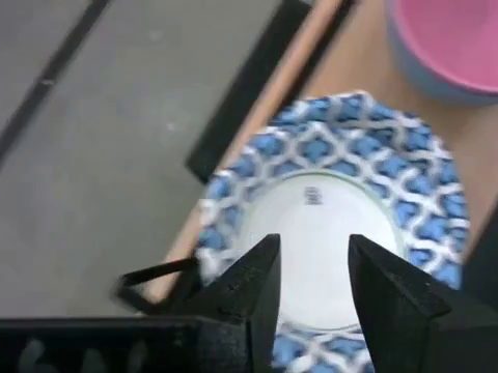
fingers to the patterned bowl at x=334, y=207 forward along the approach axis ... 18cm
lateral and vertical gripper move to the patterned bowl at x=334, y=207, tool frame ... Right by 3cm, down by 6cm
